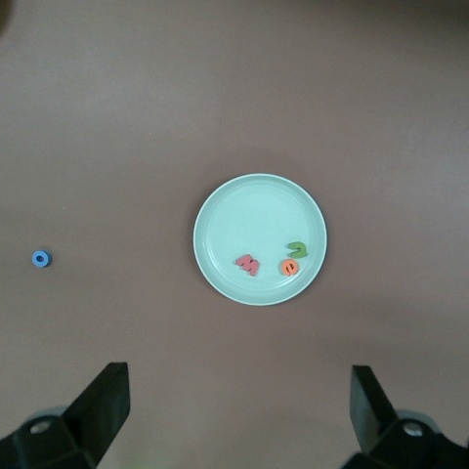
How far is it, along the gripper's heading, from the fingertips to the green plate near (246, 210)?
Roughly 41.8 centimetres.

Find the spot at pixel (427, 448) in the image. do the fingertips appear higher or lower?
Higher.

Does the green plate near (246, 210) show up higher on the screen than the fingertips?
Yes.

